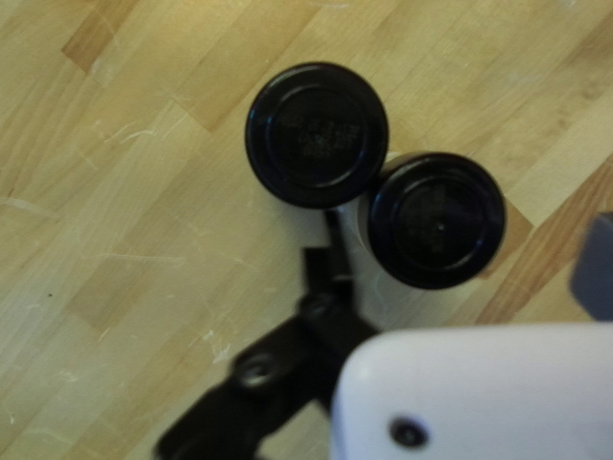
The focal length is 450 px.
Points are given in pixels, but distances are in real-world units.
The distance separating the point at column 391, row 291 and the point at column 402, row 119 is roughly ten centimetres.
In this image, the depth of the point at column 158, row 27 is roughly twenty-two centimetres.
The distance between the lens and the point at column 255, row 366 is ten centimetres.
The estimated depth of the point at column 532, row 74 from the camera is twenty-four centimetres.
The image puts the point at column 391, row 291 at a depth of twenty-six centimetres.
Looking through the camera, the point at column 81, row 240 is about twenty-four centimetres away.
